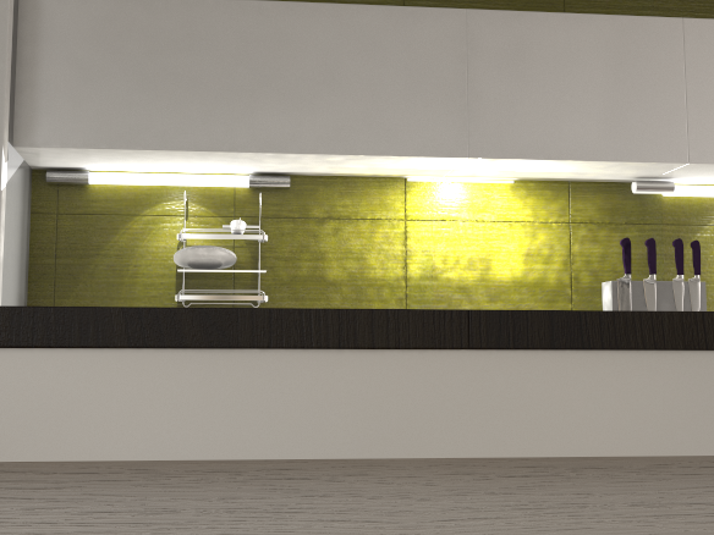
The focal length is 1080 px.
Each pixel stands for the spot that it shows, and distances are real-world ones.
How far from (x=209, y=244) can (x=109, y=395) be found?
1.86m

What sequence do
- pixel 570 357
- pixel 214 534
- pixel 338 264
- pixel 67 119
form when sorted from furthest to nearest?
pixel 338 264, pixel 67 119, pixel 214 534, pixel 570 357

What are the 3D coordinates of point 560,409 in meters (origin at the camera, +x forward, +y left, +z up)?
(1.47, -0.27, -0.19)

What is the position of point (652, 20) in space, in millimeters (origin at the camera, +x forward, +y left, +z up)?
(3133, -855, 718)

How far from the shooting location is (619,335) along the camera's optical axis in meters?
1.48

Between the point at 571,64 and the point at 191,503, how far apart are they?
6.41ft

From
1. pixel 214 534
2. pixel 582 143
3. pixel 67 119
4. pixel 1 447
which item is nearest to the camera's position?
pixel 1 447

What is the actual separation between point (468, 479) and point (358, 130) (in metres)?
1.51

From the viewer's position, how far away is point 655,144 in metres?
3.10

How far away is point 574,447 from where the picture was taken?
1.47 meters

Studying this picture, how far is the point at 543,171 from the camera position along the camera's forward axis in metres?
3.24

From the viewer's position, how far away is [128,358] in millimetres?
1394

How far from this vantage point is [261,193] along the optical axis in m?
3.22

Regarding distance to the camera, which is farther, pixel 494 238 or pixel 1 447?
pixel 494 238

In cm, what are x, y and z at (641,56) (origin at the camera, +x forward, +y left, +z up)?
(312, -82, 61)

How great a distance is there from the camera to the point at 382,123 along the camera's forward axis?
9.82 ft

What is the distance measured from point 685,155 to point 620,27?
41cm

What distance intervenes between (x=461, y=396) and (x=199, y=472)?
1.37 ft

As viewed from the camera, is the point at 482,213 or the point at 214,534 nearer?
the point at 214,534

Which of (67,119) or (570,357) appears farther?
(67,119)

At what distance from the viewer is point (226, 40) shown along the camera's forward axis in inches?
116

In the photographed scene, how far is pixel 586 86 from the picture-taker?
309 centimetres

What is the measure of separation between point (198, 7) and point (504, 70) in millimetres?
873
